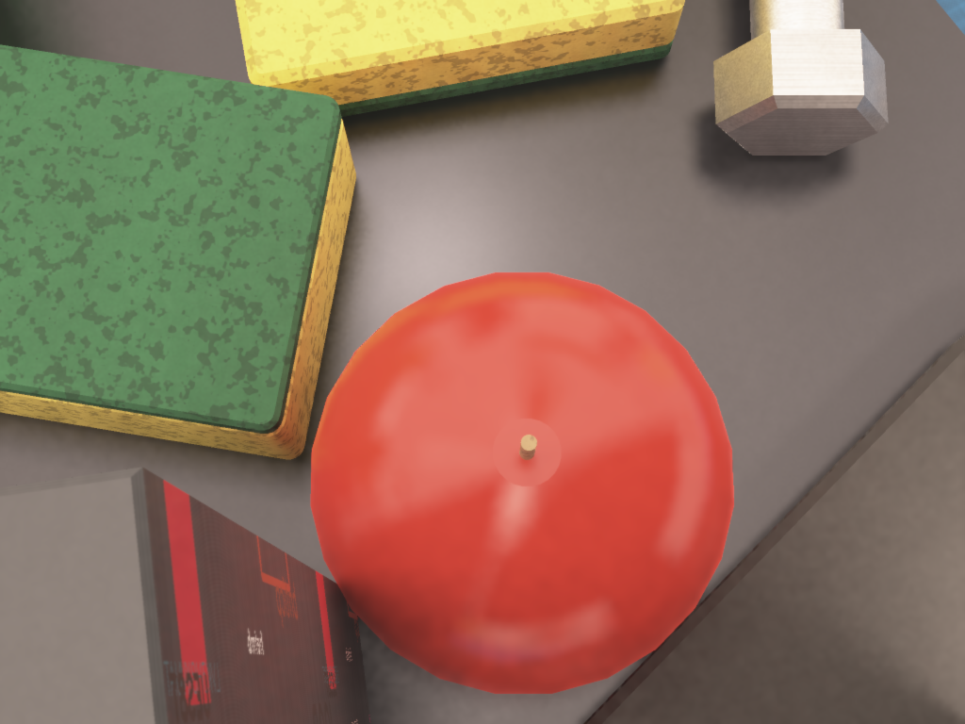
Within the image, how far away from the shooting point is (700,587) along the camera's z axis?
255 millimetres

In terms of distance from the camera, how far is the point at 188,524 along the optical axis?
129 millimetres

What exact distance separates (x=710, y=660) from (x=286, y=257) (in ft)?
0.374

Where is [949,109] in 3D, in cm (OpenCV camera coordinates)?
(10.3, -5.6, 32.2)

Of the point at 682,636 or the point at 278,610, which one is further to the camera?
the point at 682,636

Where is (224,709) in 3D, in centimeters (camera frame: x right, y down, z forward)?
(-2.4, 3.2, 13.3)

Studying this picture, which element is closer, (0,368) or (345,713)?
(345,713)

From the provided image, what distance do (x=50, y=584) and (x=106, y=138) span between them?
0.182 m

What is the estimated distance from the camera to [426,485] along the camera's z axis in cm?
23.6

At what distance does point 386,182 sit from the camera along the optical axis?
0.318m

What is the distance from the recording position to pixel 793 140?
12.15 inches

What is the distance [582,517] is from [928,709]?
9.8cm

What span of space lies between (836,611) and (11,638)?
0.690 ft

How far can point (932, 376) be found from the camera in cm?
30.0

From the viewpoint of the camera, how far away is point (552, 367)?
239 millimetres

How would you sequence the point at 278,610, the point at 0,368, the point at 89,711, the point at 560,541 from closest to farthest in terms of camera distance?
the point at 89,711, the point at 278,610, the point at 560,541, the point at 0,368

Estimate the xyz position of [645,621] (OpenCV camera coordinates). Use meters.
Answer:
(0.027, 0.043, 0.244)

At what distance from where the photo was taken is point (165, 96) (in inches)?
11.01

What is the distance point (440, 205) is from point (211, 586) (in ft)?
0.625

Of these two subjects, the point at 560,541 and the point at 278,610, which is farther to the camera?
the point at 560,541

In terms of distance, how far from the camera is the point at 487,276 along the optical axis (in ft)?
0.858

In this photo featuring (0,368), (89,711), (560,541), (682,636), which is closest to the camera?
(89,711)

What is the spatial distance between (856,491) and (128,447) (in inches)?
5.92
